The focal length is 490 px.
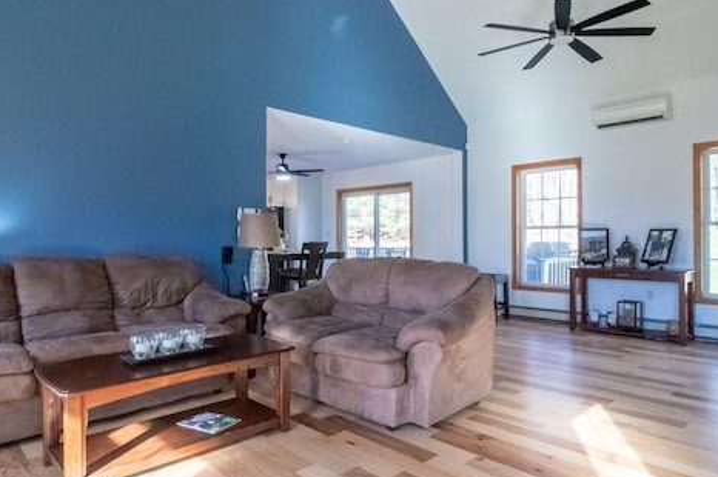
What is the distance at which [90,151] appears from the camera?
3.89 m

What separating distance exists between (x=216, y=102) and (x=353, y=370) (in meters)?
2.93

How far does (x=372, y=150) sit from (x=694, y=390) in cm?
484

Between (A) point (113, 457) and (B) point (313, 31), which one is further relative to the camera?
(B) point (313, 31)

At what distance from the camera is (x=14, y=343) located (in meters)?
3.08

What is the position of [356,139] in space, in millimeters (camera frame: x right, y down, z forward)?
(-26, -1262, 6328)

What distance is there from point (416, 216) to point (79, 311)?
219 inches

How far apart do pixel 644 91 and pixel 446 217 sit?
3112mm

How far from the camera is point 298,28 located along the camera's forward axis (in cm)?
515

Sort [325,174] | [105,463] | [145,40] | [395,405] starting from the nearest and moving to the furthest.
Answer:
[105,463] < [395,405] < [145,40] < [325,174]

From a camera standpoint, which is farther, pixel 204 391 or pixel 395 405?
pixel 204 391

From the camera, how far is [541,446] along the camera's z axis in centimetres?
260

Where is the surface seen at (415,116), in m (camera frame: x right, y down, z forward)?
(0.75, -1.61, 6.55)

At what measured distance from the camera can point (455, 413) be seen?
310 centimetres

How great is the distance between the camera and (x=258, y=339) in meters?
3.05

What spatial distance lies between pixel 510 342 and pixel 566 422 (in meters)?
2.32

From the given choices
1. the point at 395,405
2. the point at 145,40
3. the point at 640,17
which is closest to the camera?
the point at 395,405

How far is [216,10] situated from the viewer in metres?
4.57

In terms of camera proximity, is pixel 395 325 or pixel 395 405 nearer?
pixel 395 405

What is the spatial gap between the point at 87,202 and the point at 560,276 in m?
5.59

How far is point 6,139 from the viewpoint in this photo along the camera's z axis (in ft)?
11.5

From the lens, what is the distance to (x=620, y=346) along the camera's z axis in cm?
500

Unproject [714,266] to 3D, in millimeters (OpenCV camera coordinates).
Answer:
(3922, 318, 5385)
